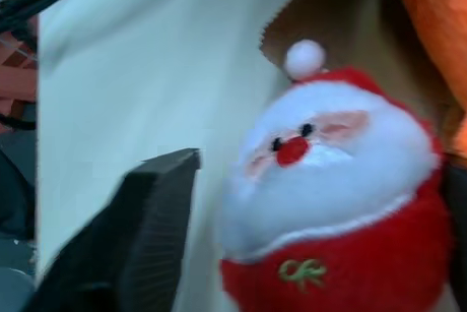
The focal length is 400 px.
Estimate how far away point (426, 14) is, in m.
0.10
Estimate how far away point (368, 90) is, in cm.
10.0
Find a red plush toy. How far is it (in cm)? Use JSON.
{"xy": [335, 237], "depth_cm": 8.1}
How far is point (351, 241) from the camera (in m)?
0.08
